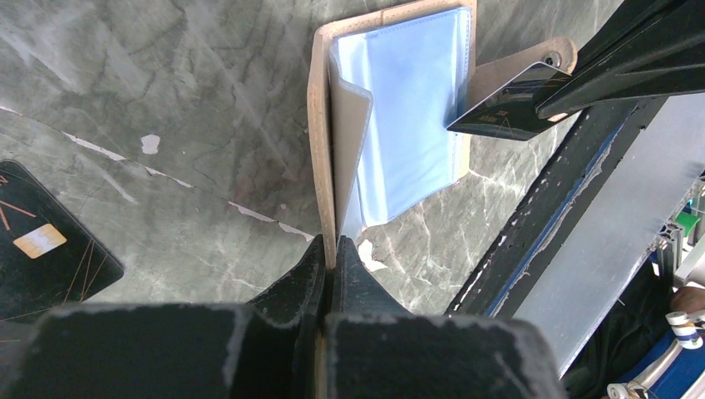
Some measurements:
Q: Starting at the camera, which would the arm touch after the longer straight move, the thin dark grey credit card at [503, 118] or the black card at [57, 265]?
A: the thin dark grey credit card
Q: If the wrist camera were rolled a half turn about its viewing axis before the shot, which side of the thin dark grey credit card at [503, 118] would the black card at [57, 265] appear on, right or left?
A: right
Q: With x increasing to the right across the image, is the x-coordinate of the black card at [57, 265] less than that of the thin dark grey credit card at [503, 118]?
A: yes
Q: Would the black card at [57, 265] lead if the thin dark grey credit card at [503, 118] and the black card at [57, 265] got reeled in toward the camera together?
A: yes
